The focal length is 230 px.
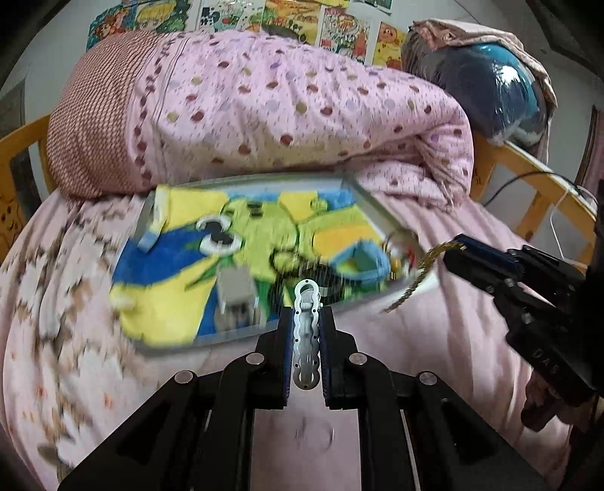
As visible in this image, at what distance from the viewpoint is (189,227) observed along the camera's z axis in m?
0.295

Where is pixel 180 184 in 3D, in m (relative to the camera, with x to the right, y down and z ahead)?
(-0.197, -0.113, 0.323)

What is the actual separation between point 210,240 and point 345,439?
0.878ft

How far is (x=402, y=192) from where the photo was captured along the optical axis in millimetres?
429

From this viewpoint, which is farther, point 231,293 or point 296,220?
point 296,220

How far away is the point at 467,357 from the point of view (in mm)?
195

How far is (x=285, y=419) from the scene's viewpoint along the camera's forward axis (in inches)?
5.81

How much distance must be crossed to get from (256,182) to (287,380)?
0.338 meters

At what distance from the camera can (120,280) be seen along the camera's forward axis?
0.538ft

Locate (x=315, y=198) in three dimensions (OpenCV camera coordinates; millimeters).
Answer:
(20, -95, 386)

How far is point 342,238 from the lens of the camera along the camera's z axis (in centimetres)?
32.7

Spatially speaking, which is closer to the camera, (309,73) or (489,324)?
(489,324)

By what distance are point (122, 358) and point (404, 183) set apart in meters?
0.531

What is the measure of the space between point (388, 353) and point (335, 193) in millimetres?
292

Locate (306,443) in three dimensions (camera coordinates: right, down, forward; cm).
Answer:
(0.2, 14.5, 13.4)

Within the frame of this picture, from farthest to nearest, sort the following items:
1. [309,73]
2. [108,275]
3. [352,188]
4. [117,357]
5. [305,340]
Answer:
[352,188] → [309,73] → [108,275] → [117,357] → [305,340]

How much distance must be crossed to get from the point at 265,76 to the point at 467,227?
0.471 metres

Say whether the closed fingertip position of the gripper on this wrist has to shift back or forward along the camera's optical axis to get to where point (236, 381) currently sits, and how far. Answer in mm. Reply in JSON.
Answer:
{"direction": "back", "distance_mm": 65}

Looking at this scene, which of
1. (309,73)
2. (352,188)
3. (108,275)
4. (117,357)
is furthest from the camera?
(352,188)

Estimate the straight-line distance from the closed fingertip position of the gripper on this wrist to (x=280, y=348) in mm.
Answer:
44

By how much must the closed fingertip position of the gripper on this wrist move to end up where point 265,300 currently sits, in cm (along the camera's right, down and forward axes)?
(-3.8, 1.3, 10.2)

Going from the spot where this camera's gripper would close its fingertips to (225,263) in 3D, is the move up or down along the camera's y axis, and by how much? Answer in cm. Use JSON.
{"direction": "up", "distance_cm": 2.4}

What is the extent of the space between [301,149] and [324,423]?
0.344 meters

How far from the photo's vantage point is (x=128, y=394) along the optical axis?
0.128 meters

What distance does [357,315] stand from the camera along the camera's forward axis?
0.232 m

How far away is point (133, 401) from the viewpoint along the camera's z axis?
0.411 feet

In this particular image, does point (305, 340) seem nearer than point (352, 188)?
Yes
